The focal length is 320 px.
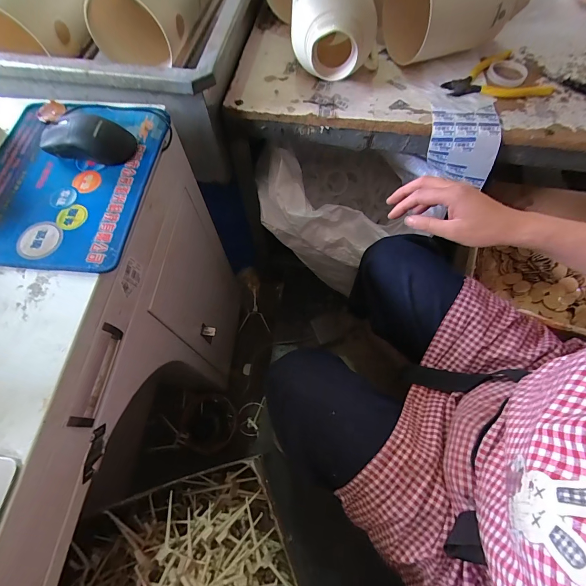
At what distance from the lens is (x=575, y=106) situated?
0.54 m

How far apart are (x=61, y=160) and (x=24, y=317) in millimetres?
212

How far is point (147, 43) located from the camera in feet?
1.81

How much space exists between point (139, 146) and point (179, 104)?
138 millimetres

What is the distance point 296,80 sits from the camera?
582 millimetres

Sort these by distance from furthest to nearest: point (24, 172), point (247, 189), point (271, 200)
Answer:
point (247, 189) > point (271, 200) > point (24, 172)

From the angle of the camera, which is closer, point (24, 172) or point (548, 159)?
point (24, 172)

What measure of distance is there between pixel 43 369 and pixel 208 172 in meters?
0.47

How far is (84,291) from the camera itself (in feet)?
1.10

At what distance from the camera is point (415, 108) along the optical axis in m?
0.53

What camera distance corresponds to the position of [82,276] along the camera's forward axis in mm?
342

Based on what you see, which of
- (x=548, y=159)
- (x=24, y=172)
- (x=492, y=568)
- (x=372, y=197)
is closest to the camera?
(x=492, y=568)

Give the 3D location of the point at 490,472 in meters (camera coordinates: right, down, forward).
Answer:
(0.199, 0.181, 0.326)

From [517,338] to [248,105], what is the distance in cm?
57.1

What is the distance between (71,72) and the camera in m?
0.47

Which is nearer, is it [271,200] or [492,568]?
[492,568]

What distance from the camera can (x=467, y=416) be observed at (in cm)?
41.8

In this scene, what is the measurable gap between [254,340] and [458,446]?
755 mm

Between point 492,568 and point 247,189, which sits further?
point 247,189

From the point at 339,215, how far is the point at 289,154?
0.16 meters

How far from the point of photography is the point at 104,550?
58.1 cm

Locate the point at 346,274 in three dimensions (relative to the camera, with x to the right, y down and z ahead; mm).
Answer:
(131, -45, 787)

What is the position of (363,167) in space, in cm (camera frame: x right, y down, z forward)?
(18.1, -32.0, 82.5)
